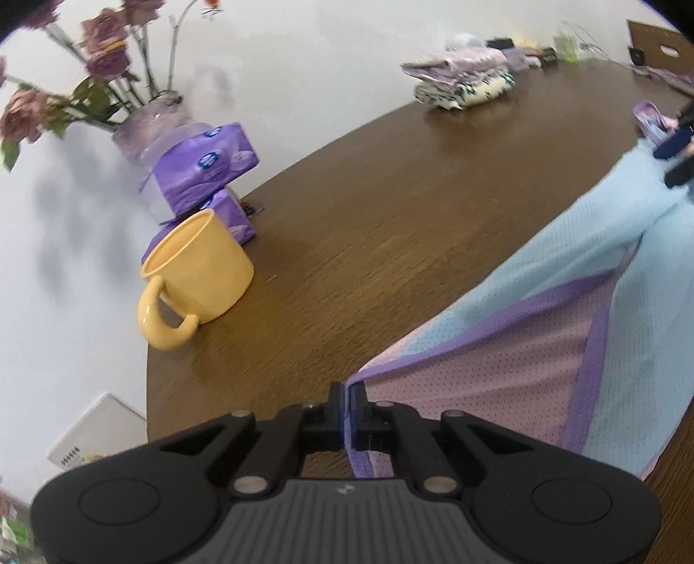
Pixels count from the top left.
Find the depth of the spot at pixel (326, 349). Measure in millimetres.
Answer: 214 millimeters
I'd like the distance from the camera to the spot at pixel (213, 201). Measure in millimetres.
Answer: 346 millimeters
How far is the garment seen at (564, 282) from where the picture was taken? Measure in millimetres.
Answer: 155 millimeters
